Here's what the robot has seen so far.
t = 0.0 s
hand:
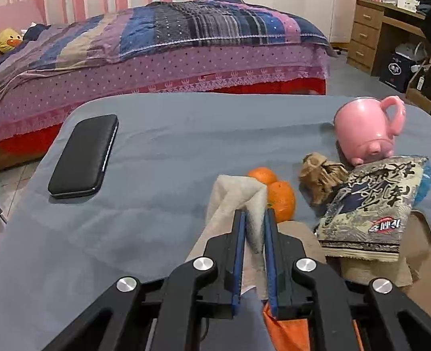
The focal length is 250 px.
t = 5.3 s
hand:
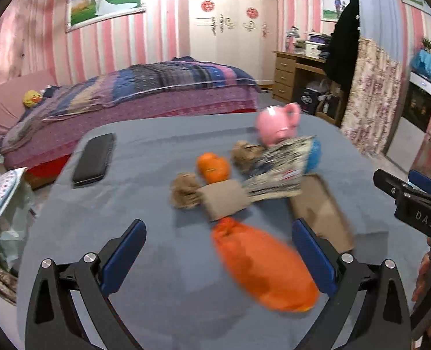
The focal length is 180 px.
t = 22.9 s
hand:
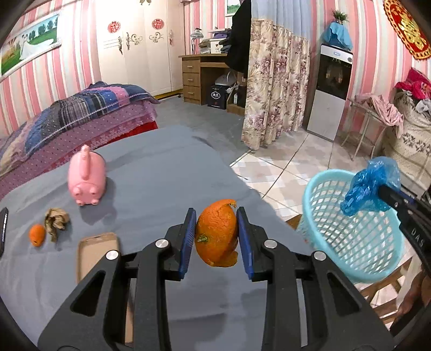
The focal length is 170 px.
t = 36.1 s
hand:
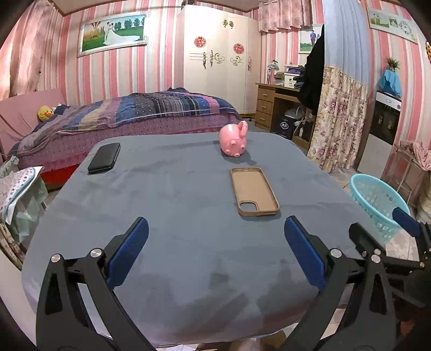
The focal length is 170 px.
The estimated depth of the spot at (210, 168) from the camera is 40 cm.
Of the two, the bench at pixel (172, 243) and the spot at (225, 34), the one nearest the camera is the bench at pixel (172, 243).
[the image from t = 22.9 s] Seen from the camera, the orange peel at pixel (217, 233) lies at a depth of 10 cm.
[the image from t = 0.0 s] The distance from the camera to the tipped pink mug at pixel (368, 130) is 24 cm.
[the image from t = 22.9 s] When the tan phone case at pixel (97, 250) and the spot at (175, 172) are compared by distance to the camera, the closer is the tan phone case at pixel (97, 250).
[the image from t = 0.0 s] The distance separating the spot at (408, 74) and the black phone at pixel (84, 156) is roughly 229 cm.
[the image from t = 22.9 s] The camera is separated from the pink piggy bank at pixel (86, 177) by 20 cm.
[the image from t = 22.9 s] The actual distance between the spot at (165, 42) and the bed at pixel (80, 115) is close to 223 cm.
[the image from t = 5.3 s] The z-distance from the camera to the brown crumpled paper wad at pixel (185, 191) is 22 cm.
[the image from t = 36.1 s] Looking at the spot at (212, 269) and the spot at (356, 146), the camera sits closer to the spot at (212, 269).
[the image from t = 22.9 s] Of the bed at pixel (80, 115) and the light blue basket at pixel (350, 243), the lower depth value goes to the light blue basket.
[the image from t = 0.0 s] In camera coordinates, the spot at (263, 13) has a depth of 106 cm.
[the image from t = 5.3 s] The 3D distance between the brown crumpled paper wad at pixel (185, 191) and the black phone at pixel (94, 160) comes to 22 cm.
